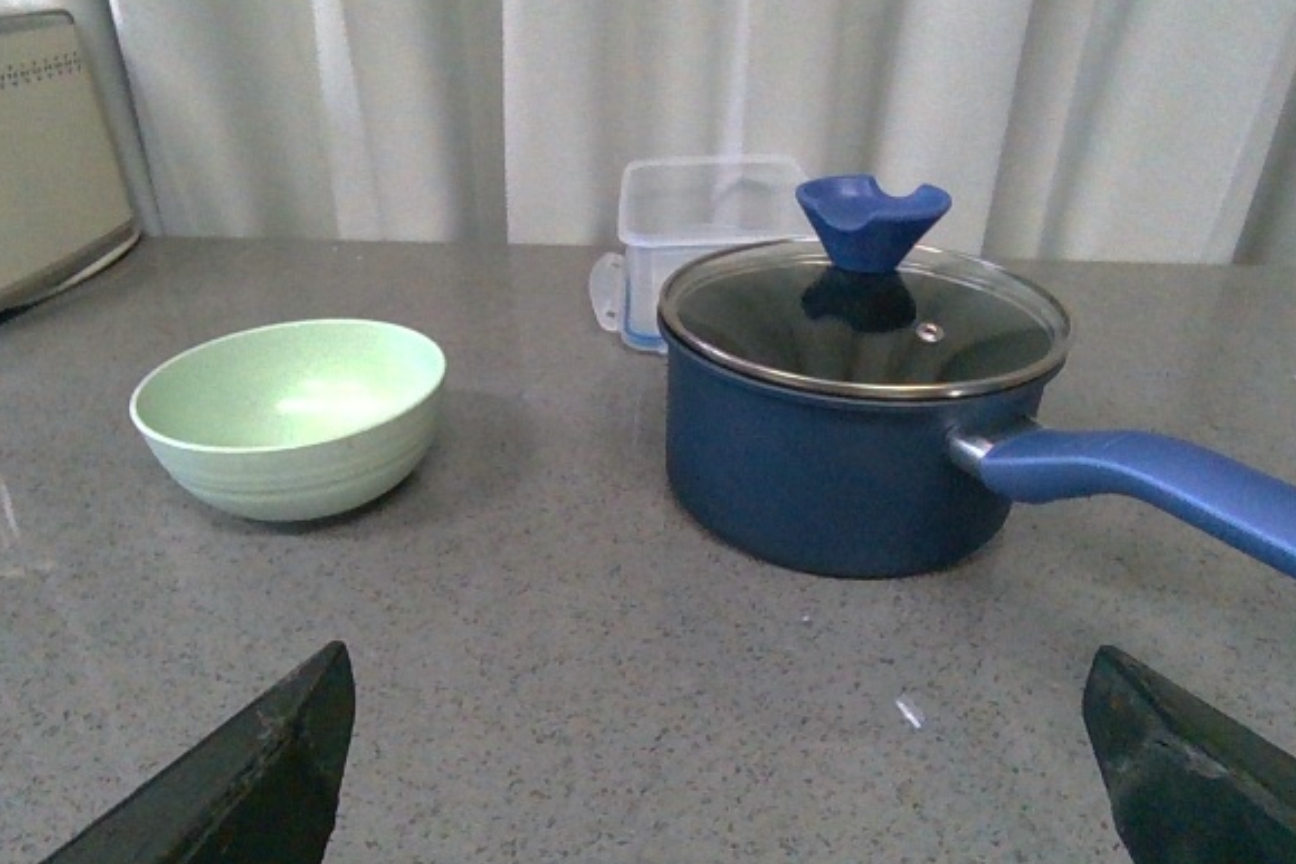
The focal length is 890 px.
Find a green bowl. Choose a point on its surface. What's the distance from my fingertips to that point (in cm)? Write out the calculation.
Where the fingertips would meet: pixel (699, 668), depth ≈ 10.0 cm
Green bowl: pixel (282, 423), depth ≈ 44.7 cm
Ahead = object depth - fingertip depth = 44.7 - 10.0 = 34.7 cm
Right of the fingertips ≈ -18.2 cm
Down from the fingertips ≈ -4.5 cm
Total distance = √(ahead² + right² + down²) = √(34.7² + (-18.2)² + (-4.5)²) = 39.4 cm
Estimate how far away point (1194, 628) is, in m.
0.34
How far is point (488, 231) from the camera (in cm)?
76.8
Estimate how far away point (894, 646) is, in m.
0.33
